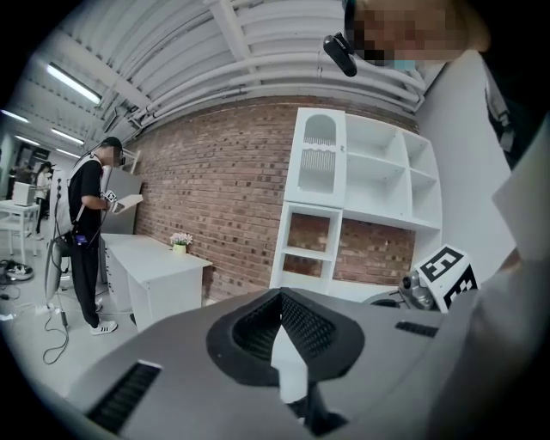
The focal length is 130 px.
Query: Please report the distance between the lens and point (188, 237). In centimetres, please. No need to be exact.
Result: Around 103 cm.
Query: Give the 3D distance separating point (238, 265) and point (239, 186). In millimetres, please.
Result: 646 mm or so.
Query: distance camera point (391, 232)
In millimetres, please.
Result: Looks like 781 mm.
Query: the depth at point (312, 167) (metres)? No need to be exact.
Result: The camera is 0.62 m from point (312, 167).
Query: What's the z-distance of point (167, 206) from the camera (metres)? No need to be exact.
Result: Approximately 1.20 m.
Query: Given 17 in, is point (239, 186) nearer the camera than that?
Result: Nope.
